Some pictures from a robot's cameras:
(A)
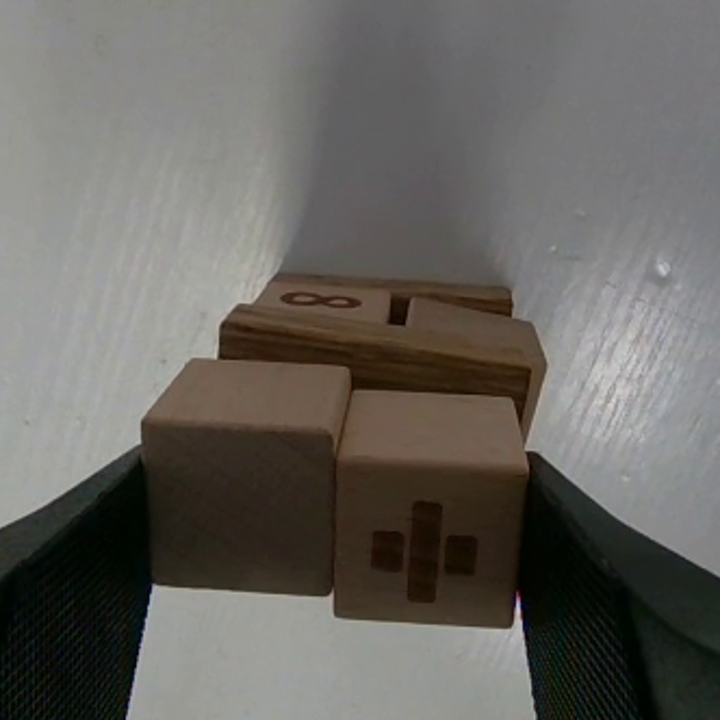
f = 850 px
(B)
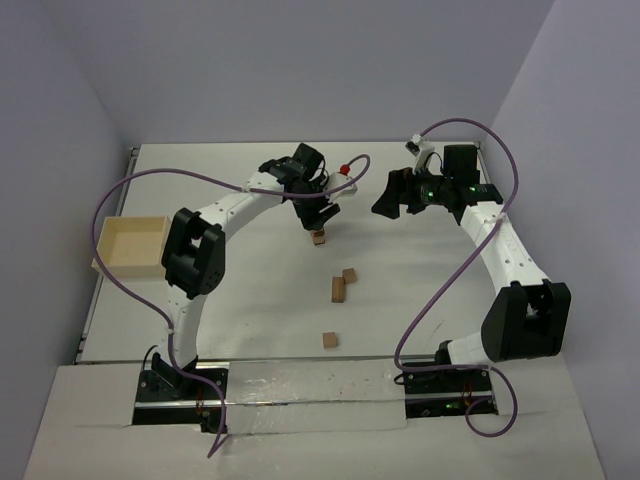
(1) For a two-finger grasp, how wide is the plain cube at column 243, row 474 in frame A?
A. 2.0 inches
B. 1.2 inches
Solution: B.
